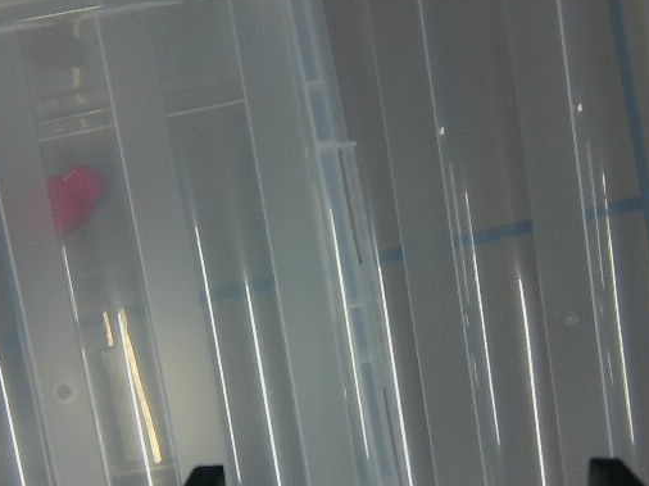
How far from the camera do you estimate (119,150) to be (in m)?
0.459

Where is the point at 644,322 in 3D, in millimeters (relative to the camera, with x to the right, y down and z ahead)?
(250, 62, 452)

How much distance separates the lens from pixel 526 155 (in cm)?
44.8

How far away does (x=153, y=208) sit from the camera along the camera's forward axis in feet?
1.510

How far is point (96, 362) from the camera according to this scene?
1.542 feet

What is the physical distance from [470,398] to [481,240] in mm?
125

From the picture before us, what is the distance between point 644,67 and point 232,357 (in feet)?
1.259

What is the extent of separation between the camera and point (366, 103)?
17.75 inches

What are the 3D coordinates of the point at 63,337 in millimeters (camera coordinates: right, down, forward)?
(-201, 73, 470)

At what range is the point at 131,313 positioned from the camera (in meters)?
0.467

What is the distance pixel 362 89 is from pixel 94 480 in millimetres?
369

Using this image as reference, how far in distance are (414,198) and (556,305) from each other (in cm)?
13.9

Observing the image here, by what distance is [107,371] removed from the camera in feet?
1.542

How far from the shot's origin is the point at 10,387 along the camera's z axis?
0.473 m

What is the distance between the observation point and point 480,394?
1.511 ft

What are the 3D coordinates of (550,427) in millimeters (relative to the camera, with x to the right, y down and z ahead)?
(179, 147, 460)

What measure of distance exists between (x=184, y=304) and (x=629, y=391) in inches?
13.99

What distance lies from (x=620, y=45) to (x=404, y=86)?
0.165 metres
